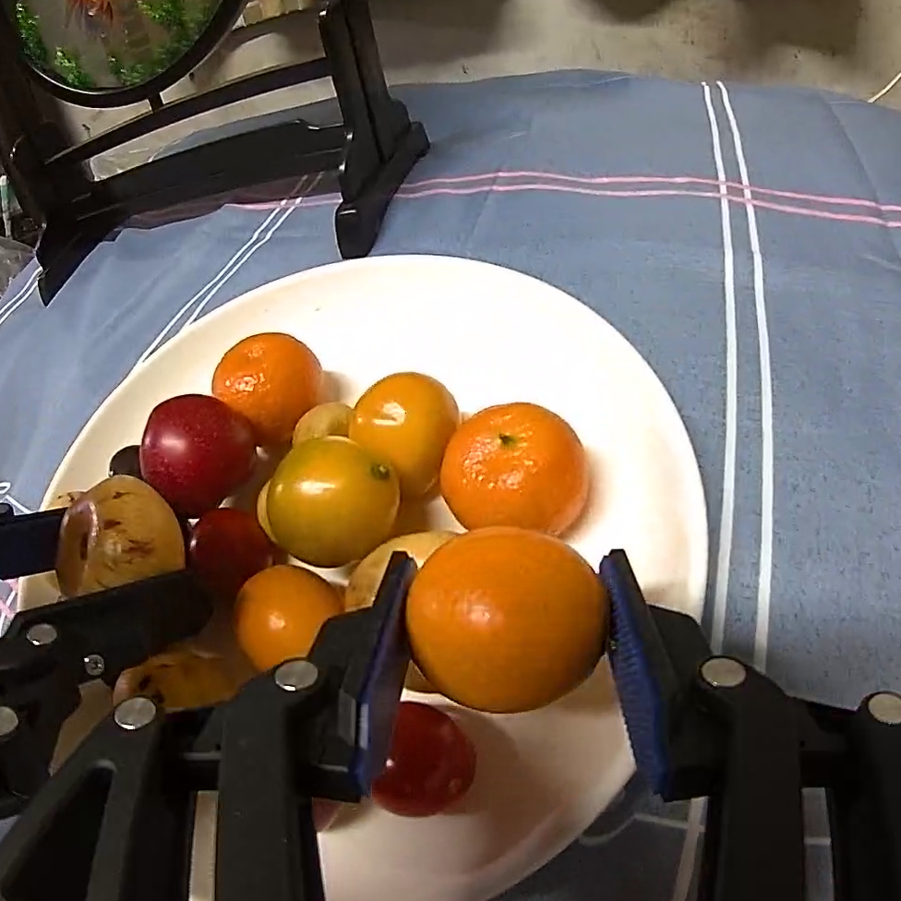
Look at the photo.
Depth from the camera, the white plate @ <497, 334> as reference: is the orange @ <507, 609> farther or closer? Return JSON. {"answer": "closer"}
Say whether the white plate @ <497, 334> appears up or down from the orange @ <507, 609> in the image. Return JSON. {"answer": "up"}
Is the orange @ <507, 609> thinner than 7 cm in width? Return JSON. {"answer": true}
